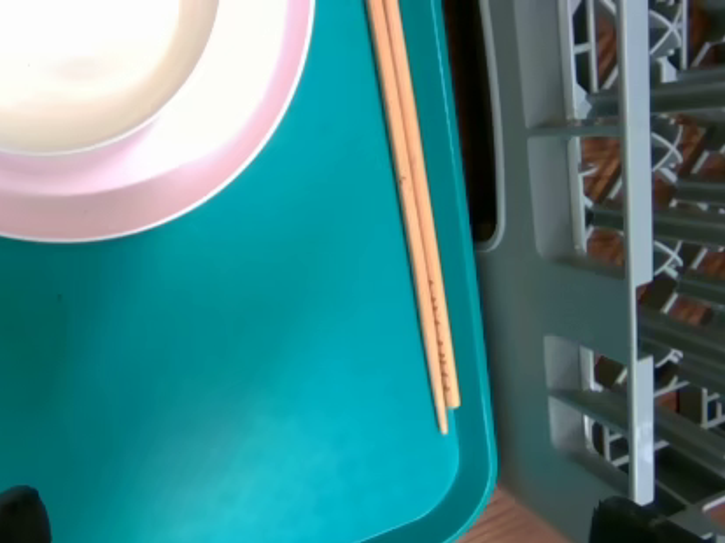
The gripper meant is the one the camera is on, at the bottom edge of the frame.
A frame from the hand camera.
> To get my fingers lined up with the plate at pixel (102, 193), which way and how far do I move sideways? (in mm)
Probably 86 mm to the left.
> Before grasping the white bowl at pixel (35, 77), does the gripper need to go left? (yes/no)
Yes
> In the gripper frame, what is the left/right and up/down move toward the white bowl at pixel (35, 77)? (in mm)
You'd move 106 mm to the left and 59 mm up.
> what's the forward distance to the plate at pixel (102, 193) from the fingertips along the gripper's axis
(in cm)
15.2 cm ahead.
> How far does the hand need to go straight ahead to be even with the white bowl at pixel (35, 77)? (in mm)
It's 157 mm.
